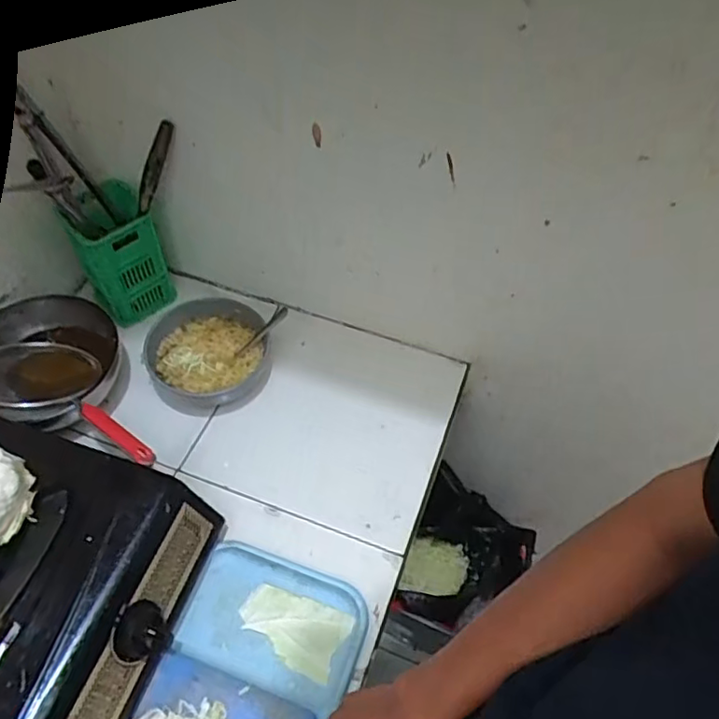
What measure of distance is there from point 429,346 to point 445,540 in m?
0.447

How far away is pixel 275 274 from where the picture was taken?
87.3 cm

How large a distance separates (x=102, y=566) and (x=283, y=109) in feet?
1.598

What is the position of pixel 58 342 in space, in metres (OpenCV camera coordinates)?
(-0.386, -0.022, 0.769)

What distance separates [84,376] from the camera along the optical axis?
0.776 metres

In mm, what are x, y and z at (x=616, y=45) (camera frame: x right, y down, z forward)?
(175, -213, 408)

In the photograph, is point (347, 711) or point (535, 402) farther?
point (535, 402)

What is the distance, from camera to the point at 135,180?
2.586 feet

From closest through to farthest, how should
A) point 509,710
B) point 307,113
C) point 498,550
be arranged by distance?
point 509,710
point 307,113
point 498,550

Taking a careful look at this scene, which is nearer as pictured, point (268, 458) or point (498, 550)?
point (268, 458)

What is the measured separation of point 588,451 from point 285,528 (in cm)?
49.5

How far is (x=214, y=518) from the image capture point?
660 mm

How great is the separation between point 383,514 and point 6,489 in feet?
1.322

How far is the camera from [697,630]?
12.12 inches

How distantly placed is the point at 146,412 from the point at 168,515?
0.214 metres

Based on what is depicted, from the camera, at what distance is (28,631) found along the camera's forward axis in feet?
1.707

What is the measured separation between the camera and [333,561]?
700 mm

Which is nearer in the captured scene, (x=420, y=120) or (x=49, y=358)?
(x=420, y=120)

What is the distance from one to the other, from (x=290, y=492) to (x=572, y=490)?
0.507 metres

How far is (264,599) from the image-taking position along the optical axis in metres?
0.657

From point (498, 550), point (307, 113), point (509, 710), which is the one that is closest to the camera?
point (509, 710)

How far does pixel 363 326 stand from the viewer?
87.6cm

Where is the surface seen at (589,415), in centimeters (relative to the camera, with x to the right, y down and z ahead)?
(33.4, 8.1, 87.1)
